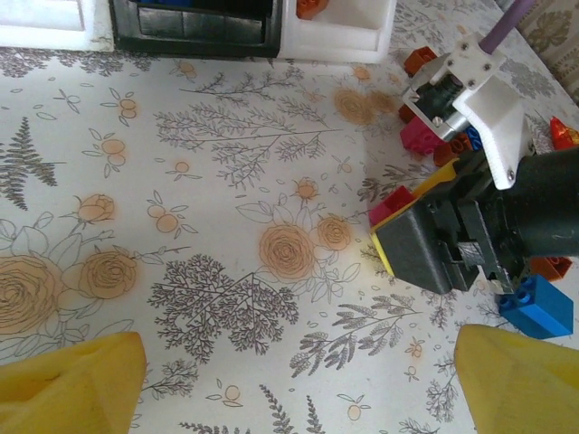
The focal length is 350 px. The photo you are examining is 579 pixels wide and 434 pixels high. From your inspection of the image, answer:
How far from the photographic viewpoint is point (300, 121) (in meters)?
0.296

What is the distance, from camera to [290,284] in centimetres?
22.5

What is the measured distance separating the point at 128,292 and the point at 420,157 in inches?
10.93

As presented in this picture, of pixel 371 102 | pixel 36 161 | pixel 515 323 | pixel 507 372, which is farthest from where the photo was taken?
pixel 371 102

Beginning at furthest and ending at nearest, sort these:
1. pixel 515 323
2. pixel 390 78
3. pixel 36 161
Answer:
1. pixel 390 78
2. pixel 515 323
3. pixel 36 161

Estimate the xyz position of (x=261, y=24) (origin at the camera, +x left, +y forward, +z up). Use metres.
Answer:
(0.023, 0.265, 0.146)

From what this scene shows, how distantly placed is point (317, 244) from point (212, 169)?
0.089 metres

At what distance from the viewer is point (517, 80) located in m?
0.523

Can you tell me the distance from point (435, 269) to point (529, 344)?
0.137 meters

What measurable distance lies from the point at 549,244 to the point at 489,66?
3.74 inches

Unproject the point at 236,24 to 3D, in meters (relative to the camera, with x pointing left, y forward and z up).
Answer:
(0.041, 0.255, 0.140)

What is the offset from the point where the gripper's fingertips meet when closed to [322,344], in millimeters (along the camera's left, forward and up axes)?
(-16, 121, -43)

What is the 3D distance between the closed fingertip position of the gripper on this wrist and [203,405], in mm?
111

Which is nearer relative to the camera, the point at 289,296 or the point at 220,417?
the point at 220,417

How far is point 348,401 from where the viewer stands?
205 mm

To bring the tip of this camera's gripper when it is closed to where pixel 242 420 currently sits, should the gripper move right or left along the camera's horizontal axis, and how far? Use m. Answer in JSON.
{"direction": "left", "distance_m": 0.028}

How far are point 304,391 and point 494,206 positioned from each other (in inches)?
5.64

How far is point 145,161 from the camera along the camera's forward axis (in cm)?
22.3

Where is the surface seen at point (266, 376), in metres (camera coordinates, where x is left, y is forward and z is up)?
(0.014, 0.193, -0.088)

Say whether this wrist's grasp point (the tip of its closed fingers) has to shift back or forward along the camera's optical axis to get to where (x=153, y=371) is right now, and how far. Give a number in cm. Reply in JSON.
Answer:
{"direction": "forward", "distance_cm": 8.0}

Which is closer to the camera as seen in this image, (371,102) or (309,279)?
(309,279)

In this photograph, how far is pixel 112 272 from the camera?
7.35 inches

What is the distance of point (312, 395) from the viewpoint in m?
0.199

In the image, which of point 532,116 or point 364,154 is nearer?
point 364,154

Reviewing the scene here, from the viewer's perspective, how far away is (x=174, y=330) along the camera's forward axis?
0.609 feet

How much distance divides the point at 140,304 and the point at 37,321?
0.148 feet

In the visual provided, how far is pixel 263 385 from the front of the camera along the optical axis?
0.625ft
